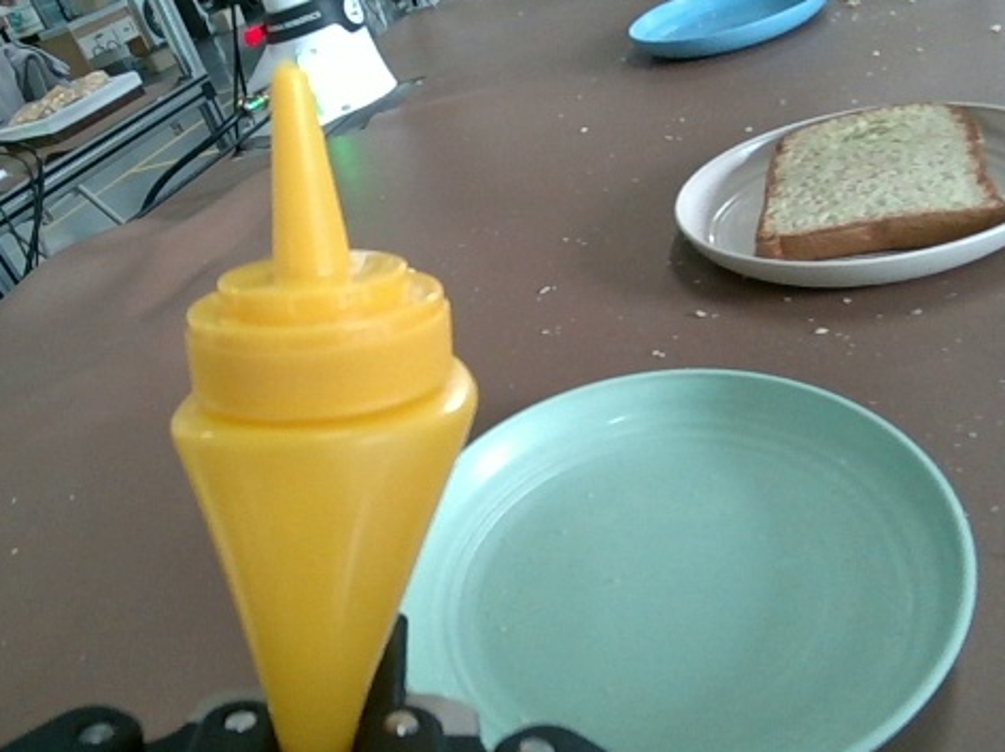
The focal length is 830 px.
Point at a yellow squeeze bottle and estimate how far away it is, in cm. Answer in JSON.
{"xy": [321, 428], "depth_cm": 10.6}
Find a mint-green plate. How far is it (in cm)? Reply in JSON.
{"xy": [708, 576], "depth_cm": 29.6}
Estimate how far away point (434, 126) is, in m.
0.914
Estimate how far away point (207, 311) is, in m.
0.114
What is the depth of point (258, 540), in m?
0.109
